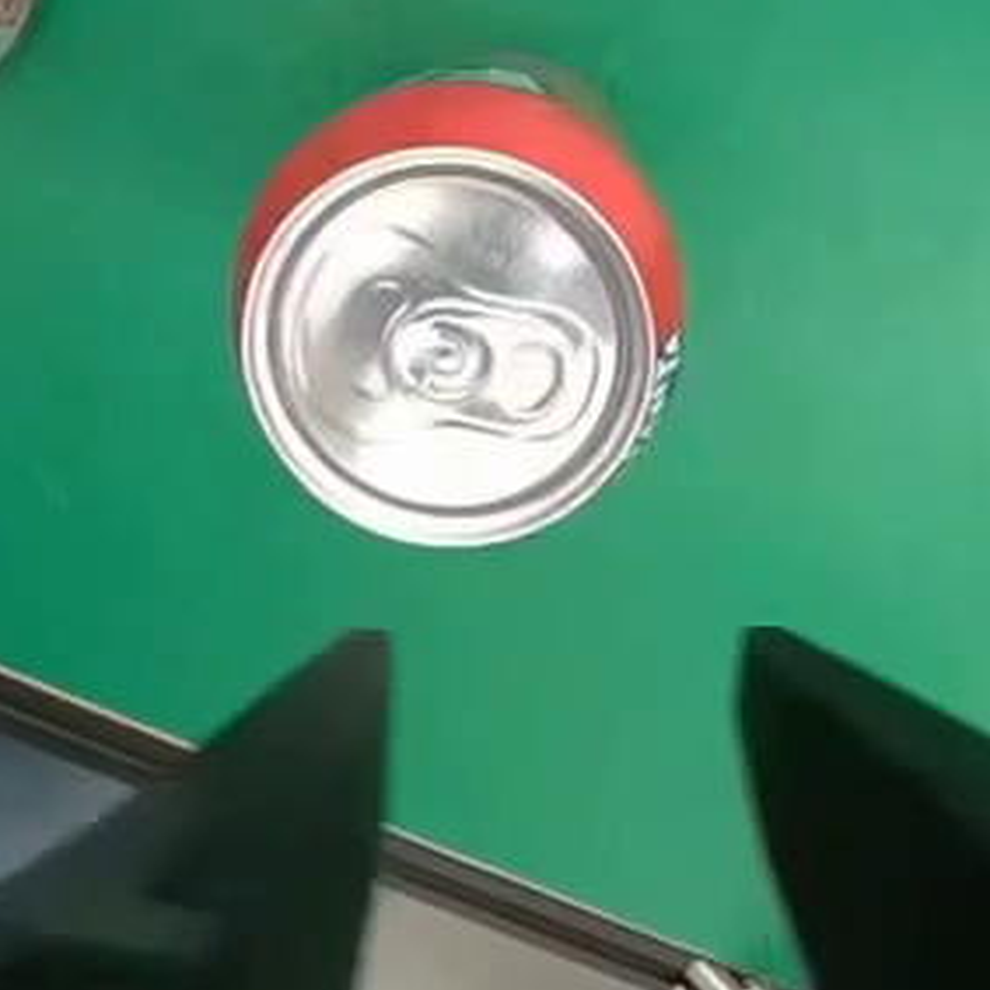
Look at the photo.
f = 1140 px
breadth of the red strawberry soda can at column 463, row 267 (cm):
6
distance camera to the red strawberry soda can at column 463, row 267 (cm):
15
